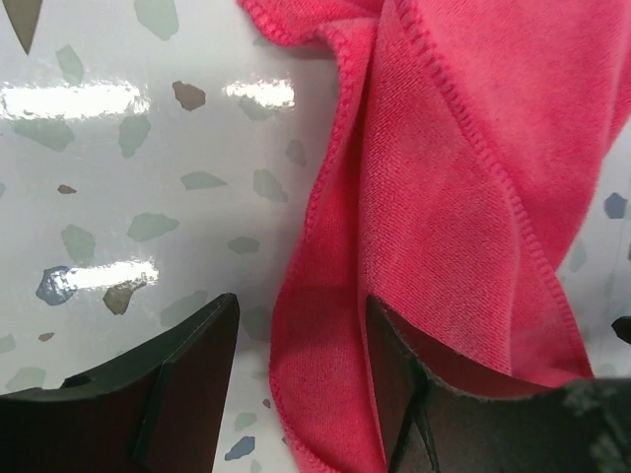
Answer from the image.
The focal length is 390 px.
The distance from the camera to the point at x=544, y=31 comes out to 14.4 centimeters.
Along the camera's viewing axis, the point at x=218, y=136 is 13.5 centimeters out.
Relative to the camera, the point at x=220, y=211 sits at a depth of 14.2 centimeters.
Measured point to point, the point at x=70, y=270 and the point at x=116, y=180 are 3.7 centimeters apart.
The camera depth at the point at x=70, y=270 is 13.5 centimeters.
From where the picture was taken, the point at x=144, y=166 is about 13.2 centimeters away.
